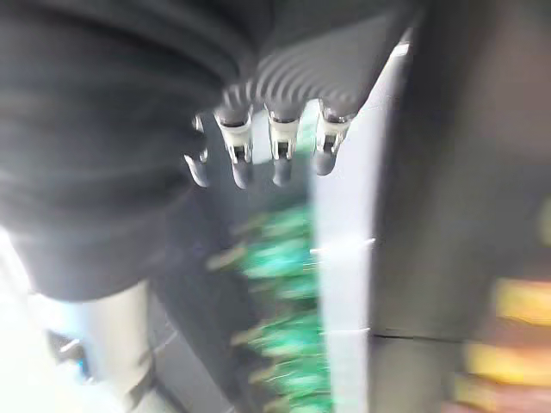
### Which is closer to the camera if you compare the surface at (22, 158) and the surface at (153, 265)?
the surface at (22, 158)

### Could you tell me how far apart the surface at (128, 274) and the surface at (294, 21) really are?
6.2 cm

### Quick one: depth of the surface at (294, 21)?
5.1 cm

### What's the depth to the surface at (128, 274)?
6.1 cm

### Checking: how far is the surface at (51, 135) from my camera right now?
3.9 cm

### Please compute the straight-line distance between the surface at (153, 265) and the surface at (27, 68).
4.3 cm

